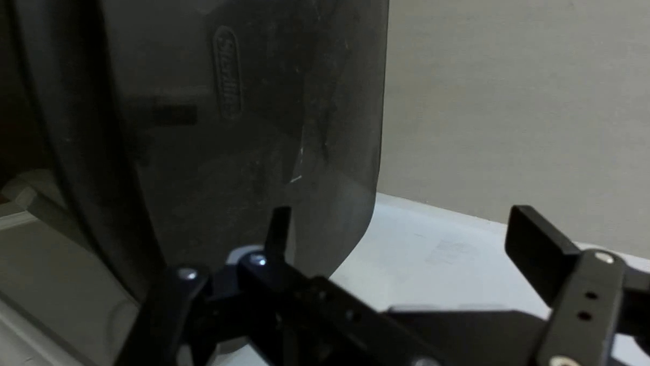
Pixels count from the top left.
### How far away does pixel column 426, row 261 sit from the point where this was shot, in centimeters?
Measured from the camera, pixel column 426, row 261 is 55.5 cm away.

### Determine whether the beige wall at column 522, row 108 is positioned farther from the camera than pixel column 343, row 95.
Yes

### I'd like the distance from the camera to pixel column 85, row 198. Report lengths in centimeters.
The z-distance from the camera to pixel column 85, row 198 is 14.1 cm.

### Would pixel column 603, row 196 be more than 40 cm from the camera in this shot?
Yes

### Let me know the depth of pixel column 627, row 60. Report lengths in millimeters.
Relative to the camera, pixel column 627, row 60 sits at a depth of 534 mm.

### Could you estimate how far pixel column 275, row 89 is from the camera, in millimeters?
The distance between the lens and pixel column 275, row 89 is 204 mm.

